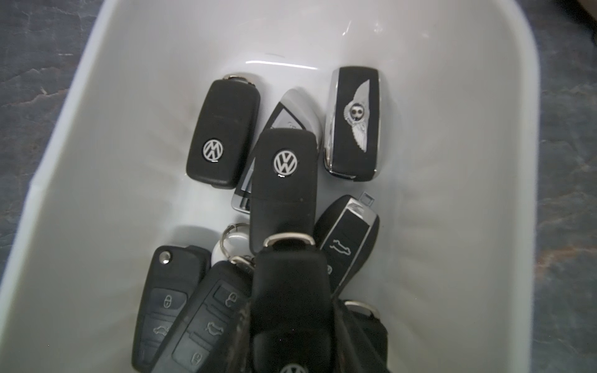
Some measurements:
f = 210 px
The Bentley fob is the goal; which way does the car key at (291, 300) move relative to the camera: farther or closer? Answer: farther
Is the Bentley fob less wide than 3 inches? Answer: Yes.
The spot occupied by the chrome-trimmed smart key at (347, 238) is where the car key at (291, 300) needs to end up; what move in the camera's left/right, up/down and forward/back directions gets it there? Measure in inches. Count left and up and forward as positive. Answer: -1.1, 0.6, 1.1
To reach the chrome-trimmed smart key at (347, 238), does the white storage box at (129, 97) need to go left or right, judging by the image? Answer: right
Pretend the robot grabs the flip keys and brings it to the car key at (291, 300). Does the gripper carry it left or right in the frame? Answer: right
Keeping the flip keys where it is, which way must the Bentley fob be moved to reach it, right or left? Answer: left
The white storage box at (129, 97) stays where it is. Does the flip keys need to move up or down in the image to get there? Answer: up
